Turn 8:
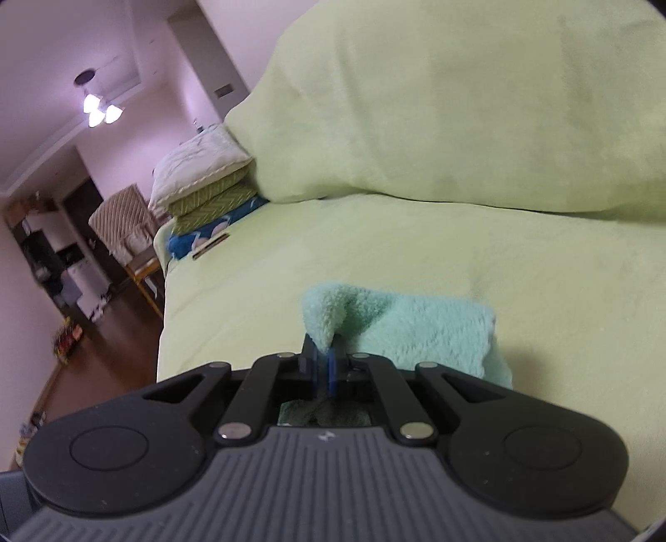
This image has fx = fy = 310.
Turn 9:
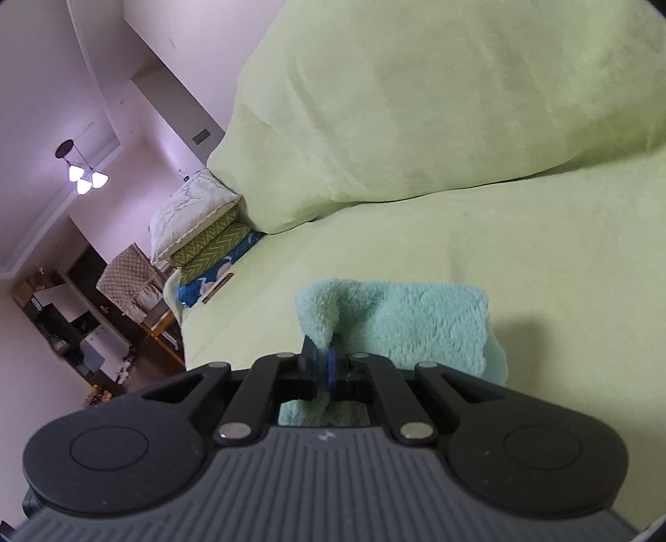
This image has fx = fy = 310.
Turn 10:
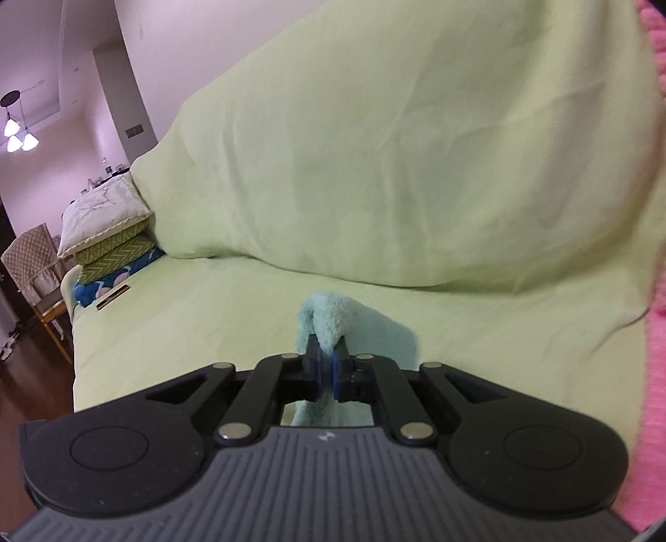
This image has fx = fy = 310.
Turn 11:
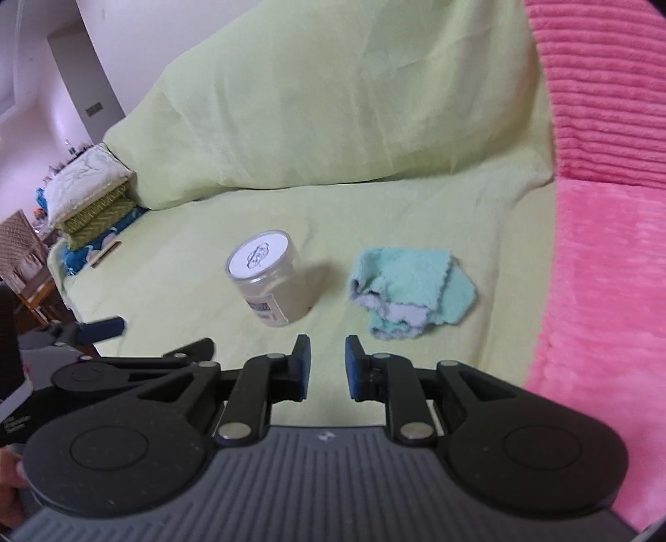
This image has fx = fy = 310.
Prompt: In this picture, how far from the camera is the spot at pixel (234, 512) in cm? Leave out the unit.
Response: 3.5

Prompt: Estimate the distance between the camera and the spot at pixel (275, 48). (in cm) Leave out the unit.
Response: 50.2

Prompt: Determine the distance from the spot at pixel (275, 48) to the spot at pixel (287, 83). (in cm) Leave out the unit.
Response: 8.0

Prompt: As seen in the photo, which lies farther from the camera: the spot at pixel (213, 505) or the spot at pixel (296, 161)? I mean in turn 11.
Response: spot at pixel (296, 161)

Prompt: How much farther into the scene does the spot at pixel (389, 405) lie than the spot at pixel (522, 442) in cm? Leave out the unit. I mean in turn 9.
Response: 2.0

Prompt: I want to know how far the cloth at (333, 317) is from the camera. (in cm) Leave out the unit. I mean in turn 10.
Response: 12.7

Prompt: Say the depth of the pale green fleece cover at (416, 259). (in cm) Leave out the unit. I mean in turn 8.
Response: 38.7

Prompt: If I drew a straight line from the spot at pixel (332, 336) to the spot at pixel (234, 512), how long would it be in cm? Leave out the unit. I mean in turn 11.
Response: 30.1

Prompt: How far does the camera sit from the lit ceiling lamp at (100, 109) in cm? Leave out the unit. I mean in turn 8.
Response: 240.7

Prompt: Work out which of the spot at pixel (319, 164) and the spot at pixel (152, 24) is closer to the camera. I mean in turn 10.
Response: spot at pixel (319, 164)

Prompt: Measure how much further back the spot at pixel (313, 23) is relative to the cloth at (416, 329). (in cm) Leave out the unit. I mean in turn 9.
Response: 25.6

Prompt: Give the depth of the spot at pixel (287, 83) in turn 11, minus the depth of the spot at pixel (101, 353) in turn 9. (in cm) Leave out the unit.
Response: -337.4

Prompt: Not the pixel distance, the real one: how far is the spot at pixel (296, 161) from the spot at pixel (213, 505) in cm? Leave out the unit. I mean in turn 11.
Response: 68.7

